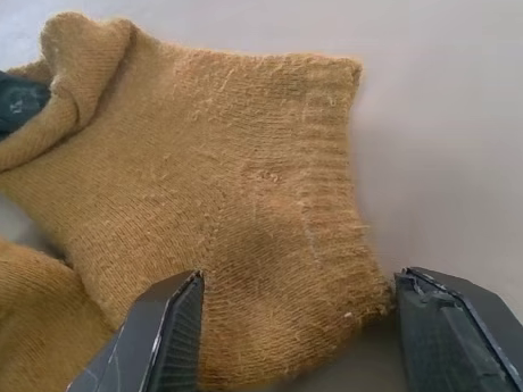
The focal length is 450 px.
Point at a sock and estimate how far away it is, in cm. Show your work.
Location: (168, 159)
Opposite edges: (104, 313), (299, 55)
Size in the image = sqrt((299 - 104)**2 + (313 - 55)**2) = 323 px
Actual size ~ 8.7 cm
Depth = focal length * actual size / size in the image = 450 * 8.7 / 323 = 12.1 cm
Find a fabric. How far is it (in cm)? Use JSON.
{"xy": [2, 326], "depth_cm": 10.9}
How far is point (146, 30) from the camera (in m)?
0.178
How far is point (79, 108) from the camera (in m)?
0.142
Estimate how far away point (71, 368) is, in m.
0.109
